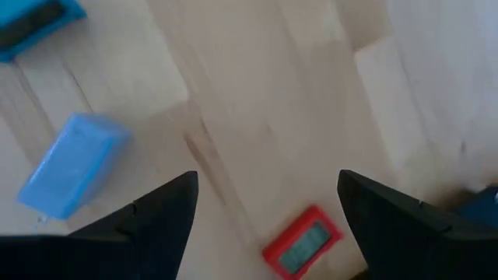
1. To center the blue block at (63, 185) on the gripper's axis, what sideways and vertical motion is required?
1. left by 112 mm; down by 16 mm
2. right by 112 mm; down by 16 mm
1.
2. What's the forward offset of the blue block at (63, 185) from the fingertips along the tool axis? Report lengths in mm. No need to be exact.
24 mm
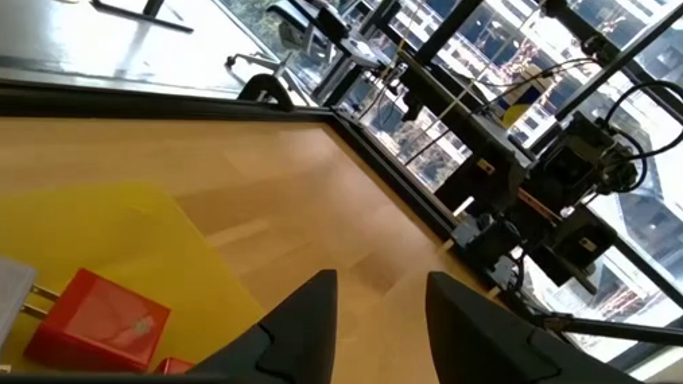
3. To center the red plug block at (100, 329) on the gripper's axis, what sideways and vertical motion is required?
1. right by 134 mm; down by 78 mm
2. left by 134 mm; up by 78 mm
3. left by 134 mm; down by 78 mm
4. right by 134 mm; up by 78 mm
3.
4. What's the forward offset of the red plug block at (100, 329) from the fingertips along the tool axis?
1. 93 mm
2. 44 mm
1.
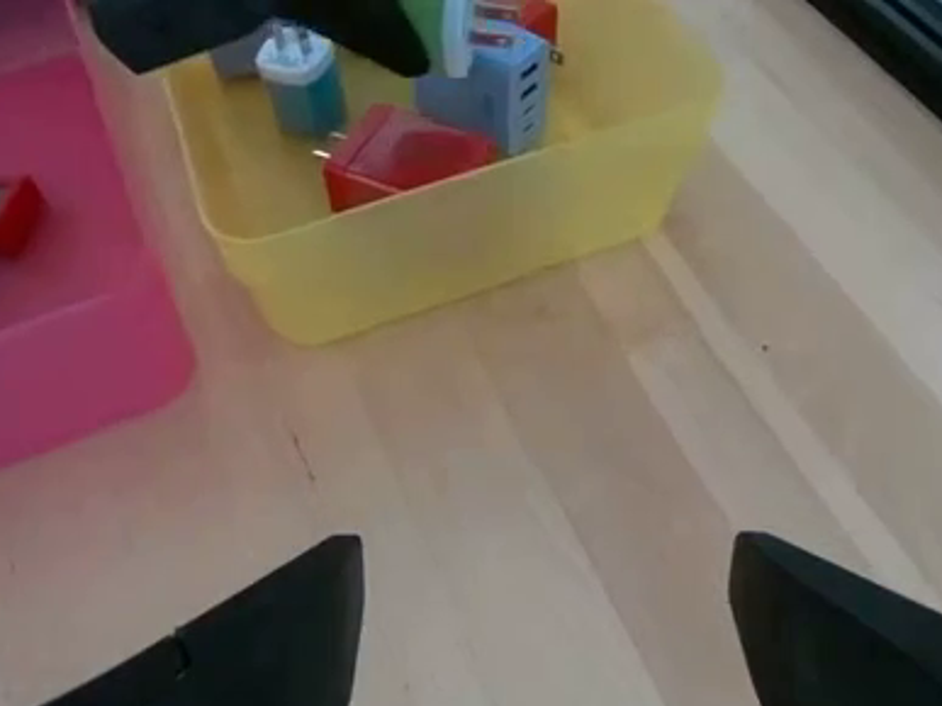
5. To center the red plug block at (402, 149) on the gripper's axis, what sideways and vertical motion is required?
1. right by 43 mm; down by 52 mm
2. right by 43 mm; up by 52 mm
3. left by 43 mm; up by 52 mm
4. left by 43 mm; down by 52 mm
3.
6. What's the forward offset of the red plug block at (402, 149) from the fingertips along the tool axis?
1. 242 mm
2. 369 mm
1.
